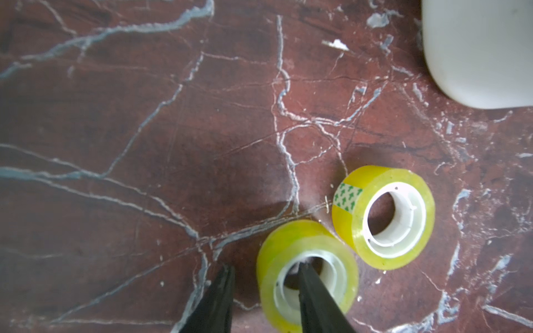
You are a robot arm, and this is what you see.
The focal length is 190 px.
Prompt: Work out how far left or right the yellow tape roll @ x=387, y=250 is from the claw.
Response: The sideways correction needed to align the end effector with the yellow tape roll @ x=387, y=250 is 6.2cm to the right.

